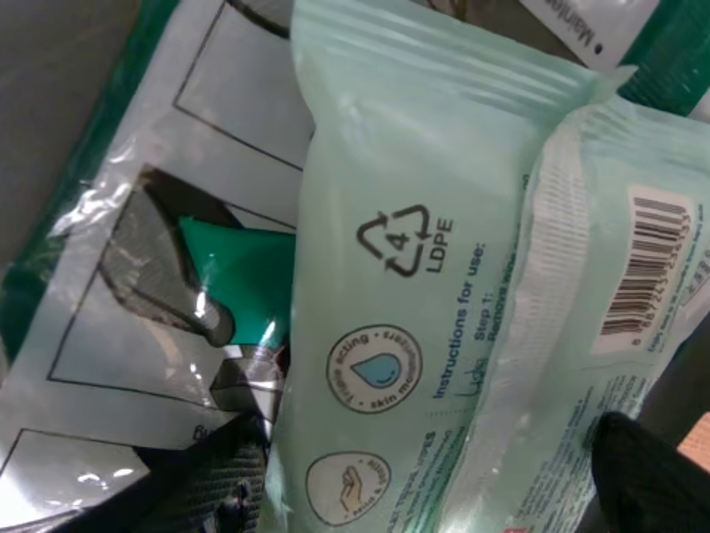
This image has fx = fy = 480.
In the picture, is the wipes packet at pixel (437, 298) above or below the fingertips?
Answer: Above.
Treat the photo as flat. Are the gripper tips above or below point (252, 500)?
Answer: Above.
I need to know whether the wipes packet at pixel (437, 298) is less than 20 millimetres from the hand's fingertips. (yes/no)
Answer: No.
